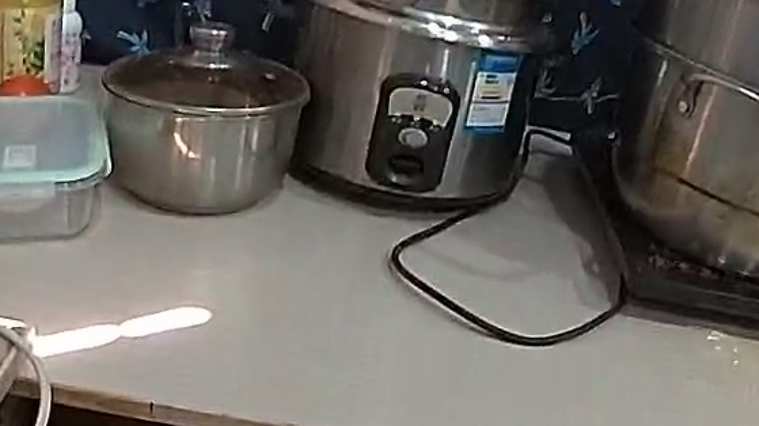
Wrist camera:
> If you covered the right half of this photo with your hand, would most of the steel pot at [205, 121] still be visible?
yes
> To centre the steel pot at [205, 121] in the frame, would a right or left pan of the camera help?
left
